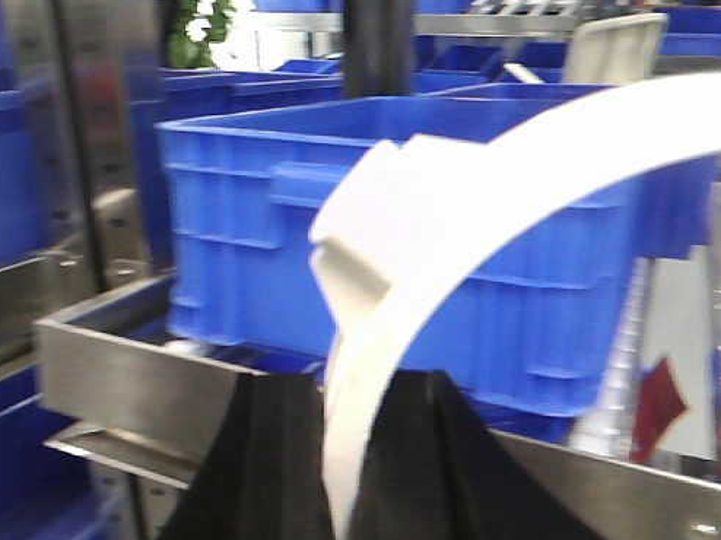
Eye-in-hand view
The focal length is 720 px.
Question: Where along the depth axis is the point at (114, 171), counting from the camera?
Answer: 638 millimeters.

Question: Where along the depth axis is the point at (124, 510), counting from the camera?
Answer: 729 millimeters.

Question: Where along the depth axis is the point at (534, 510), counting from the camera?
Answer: 81 millimeters.

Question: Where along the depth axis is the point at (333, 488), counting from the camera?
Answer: 93 millimeters.

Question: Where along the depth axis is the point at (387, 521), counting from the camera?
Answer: 86 millimeters.

